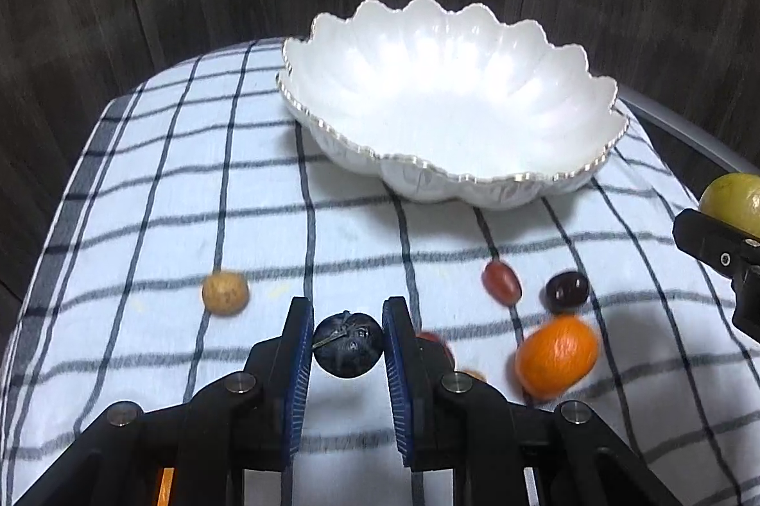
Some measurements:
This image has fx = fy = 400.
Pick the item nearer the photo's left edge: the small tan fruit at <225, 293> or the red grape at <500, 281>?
The small tan fruit

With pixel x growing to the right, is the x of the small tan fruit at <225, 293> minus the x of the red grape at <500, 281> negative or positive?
Negative

